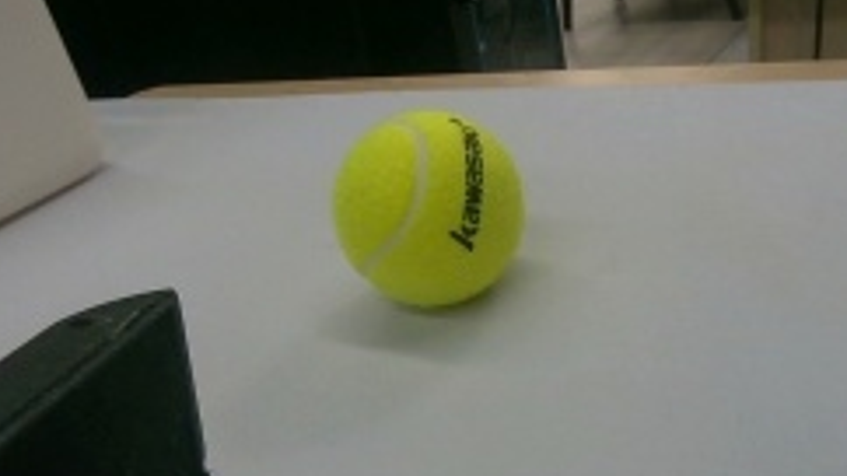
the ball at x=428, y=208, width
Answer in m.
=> 0.062 metres.
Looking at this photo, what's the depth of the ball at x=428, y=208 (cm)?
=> 23.6 centimetres.
